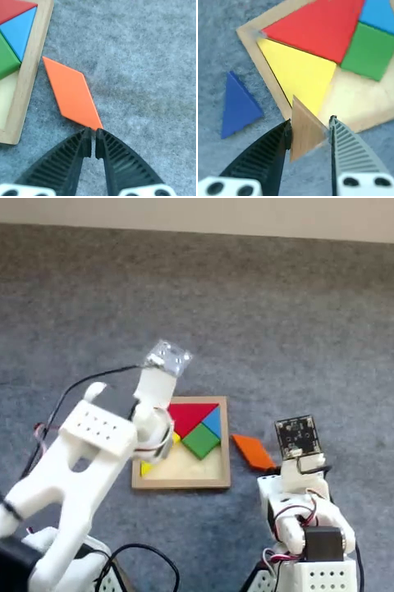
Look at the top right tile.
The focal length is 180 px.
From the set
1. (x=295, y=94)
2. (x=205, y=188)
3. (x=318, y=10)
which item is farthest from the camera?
(x=295, y=94)

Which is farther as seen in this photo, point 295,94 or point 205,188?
point 295,94

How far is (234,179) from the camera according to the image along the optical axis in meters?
0.076

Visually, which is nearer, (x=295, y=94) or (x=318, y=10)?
(x=318, y=10)

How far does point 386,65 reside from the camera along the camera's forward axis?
5.58 inches

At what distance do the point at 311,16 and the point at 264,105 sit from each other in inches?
3.31

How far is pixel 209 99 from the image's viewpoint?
17.0 centimetres

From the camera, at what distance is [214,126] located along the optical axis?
17.8cm

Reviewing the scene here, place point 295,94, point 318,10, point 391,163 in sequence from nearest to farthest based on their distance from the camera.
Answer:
point 318,10, point 295,94, point 391,163

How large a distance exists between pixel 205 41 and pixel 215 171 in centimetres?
12.8

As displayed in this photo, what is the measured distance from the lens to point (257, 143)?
101 millimetres

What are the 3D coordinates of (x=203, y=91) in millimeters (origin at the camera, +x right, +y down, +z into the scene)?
(-83, -6, 168)

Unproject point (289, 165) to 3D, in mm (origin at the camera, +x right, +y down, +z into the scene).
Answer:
(-7, 67, 185)

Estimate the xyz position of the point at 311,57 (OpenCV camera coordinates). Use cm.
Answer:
(1.2, -3.2, 14.3)

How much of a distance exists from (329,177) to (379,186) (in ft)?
0.409

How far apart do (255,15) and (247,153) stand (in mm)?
108

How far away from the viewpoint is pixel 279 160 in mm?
101

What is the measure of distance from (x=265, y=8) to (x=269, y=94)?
2.74 inches

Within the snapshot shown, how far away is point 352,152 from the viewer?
0.091 metres

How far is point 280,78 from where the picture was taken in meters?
0.151

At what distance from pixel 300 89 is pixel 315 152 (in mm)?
67

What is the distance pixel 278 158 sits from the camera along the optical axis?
0.326 feet

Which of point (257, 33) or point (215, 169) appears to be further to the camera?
point (215, 169)
